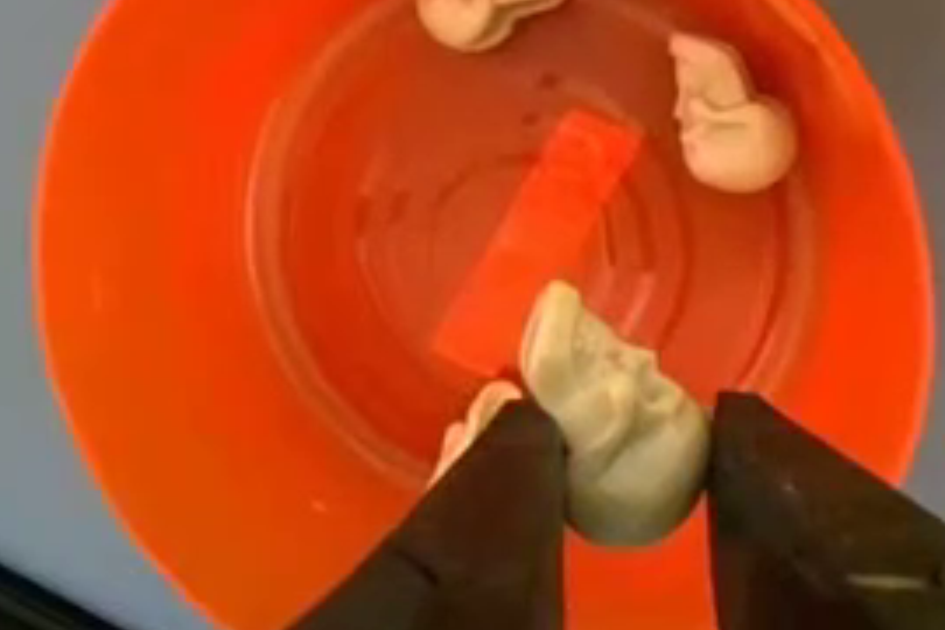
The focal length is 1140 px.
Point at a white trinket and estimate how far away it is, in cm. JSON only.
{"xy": [603, 407], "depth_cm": 10.1}
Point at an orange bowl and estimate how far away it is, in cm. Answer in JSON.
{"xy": [159, 316], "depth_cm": 17.2}
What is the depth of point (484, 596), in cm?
6.8
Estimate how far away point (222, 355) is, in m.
0.18
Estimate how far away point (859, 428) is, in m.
0.14
